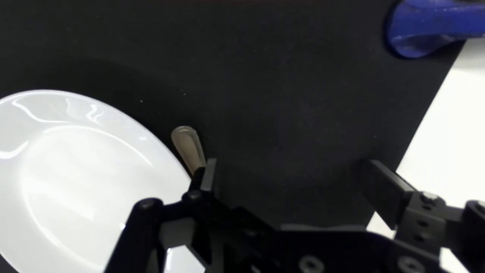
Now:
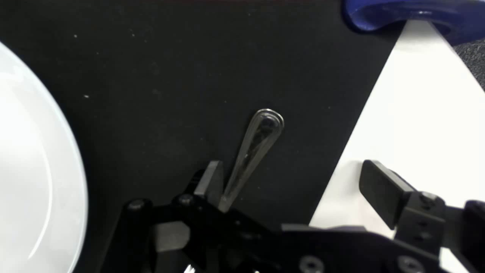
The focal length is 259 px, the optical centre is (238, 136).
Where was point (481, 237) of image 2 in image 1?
on the gripper
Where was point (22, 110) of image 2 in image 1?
[116, 161]
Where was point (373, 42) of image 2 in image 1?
[424, 65]
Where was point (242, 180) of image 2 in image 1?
[294, 202]
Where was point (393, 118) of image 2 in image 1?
[451, 138]
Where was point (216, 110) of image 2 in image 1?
[264, 147]
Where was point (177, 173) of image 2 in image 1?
[237, 198]
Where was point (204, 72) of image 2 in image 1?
[248, 116]
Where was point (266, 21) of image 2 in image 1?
[302, 63]
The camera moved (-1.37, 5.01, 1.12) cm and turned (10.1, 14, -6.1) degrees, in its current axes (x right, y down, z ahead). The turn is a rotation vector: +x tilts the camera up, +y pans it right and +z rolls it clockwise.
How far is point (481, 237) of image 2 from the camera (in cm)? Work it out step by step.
Match in image 1: it moves with the camera, so can't triangulate
Depth ≈ 9.9 cm
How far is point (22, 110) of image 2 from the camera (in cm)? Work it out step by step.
Match in image 1: (116, 161)
Lens distortion: small
Corrected for the turn = (116, 161) rotated by (-10.1, -14, 6.1) degrees = (15, 197)
Shift in y = 197 - 110 = 87 px
Pixels from centre = 197 - 136 = 61 px
Depth = (focal length × move down - pixels from centre × move ahead) / shift = (259 × 5.01 - 61 × 1.12) / 87 = (1297.59 - 68.32) / 87 = 1229.27 / 87 = 14.1 cm
